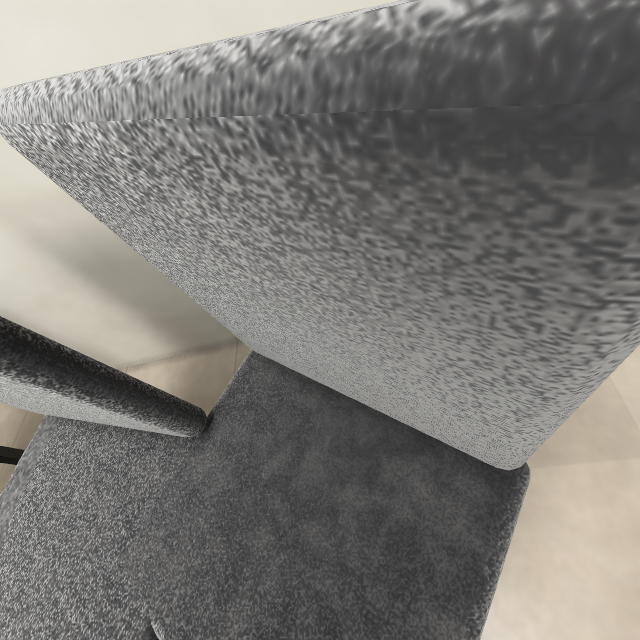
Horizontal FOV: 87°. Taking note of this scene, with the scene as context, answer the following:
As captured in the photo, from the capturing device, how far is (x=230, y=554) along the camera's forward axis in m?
0.532

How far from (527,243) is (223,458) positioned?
2.069 ft

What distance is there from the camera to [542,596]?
75.5 cm

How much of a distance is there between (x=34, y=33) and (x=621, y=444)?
58.43 inches

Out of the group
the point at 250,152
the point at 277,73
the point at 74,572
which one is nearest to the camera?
the point at 277,73

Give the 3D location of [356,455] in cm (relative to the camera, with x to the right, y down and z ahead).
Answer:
(5.9, 21.9, 54.1)

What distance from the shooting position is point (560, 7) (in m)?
0.076

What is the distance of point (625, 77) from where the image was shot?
0.071 m

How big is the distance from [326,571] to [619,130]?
569mm

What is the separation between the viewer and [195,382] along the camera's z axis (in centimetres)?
141.0

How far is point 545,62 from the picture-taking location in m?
0.077

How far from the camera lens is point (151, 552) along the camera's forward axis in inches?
22.71

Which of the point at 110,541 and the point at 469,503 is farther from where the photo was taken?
the point at 110,541

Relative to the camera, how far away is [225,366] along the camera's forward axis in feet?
4.586

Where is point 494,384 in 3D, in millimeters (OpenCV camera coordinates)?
(114, 42, 220)

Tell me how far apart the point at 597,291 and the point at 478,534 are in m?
0.452

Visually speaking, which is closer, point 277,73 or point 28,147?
point 277,73

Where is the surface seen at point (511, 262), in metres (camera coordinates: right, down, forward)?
(0.069, -0.021, 0.121)

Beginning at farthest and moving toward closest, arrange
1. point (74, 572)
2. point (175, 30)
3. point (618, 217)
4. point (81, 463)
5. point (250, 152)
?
point (81, 463) > point (74, 572) > point (175, 30) > point (250, 152) > point (618, 217)

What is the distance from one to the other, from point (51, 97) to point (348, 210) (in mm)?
233

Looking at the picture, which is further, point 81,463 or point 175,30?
point 81,463

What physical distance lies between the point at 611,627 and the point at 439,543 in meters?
0.615

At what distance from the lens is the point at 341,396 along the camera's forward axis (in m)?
0.601
